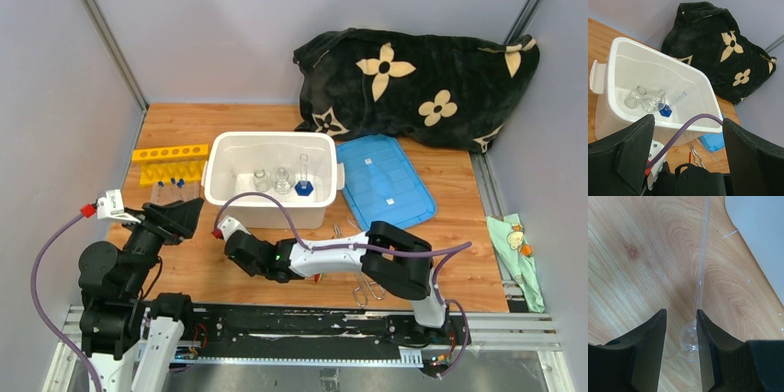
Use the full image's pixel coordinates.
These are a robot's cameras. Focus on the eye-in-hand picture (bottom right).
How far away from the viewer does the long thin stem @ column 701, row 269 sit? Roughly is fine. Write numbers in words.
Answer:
One hundred sixty-six millimetres
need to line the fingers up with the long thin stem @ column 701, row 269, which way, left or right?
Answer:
Right
